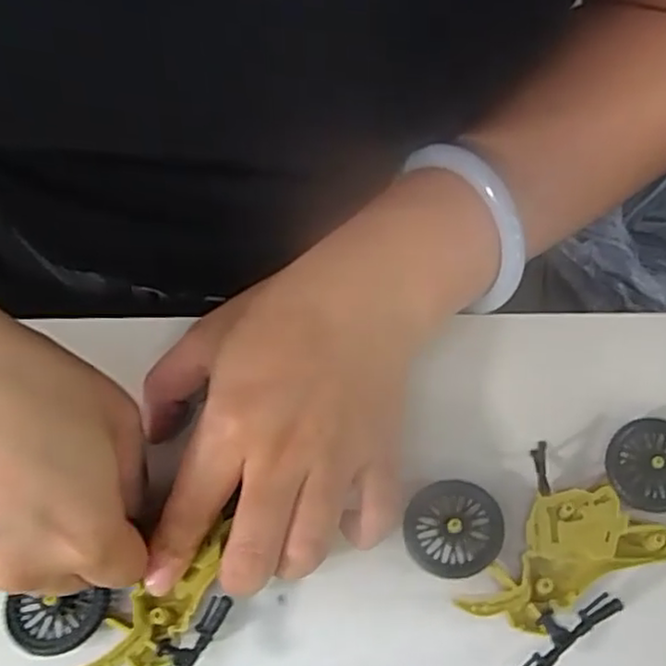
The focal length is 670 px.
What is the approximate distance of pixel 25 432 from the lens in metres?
0.207

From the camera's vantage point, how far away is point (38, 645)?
24.6cm

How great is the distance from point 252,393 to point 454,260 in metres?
0.092

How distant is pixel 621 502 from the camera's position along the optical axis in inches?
9.38

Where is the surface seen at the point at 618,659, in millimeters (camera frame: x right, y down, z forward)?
(106, 120, 220)

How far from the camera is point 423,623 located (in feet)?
0.786

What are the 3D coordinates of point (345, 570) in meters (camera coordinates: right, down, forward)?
(0.006, 0.092, 0.251)

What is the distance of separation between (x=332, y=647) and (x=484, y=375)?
0.407 ft

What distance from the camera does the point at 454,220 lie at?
257 mm

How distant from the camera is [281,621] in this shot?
0.249 m

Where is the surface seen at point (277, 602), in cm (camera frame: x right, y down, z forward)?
(-2.0, 10.4, 25.1)

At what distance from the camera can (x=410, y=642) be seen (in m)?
0.238

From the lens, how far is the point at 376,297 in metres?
0.250

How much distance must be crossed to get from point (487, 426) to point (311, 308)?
0.279 feet

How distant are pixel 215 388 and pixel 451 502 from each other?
96 millimetres

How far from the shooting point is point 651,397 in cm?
26.4

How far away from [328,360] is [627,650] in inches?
6.06
